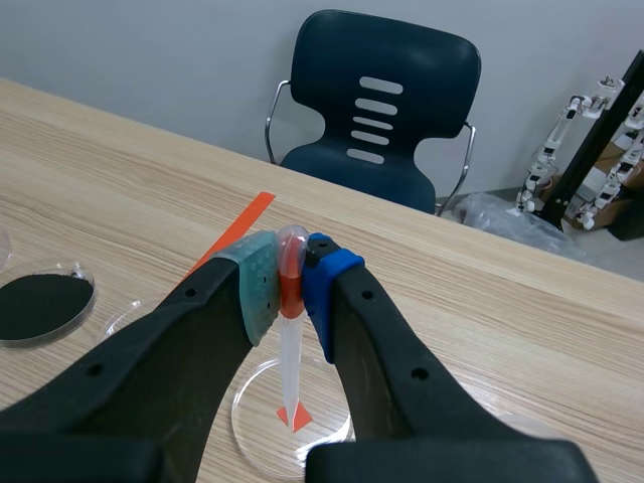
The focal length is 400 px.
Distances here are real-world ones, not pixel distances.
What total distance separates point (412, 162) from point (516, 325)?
2.434ft

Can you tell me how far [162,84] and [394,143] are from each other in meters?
0.636

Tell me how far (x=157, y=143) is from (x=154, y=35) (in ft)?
1.872

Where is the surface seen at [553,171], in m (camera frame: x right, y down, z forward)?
(0.912, -0.275, 1.579)

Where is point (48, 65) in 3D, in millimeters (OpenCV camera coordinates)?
(-703, -437, 975)

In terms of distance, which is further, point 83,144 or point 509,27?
point 509,27

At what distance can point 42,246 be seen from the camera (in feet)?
1.276

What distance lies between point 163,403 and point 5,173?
1.766 ft

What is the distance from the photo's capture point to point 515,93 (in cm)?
136.4

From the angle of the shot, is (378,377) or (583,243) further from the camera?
(583,243)

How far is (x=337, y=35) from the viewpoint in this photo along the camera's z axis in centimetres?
91.0

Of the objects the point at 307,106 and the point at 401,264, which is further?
the point at 307,106

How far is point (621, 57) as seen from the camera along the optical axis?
131.0cm

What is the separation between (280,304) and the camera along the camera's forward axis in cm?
12.3

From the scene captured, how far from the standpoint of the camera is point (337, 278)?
0.094 meters

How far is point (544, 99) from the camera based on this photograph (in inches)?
55.30

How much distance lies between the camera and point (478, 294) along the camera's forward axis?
1.379 ft

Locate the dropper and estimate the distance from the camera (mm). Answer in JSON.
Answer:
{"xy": [292, 347], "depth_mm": 141}
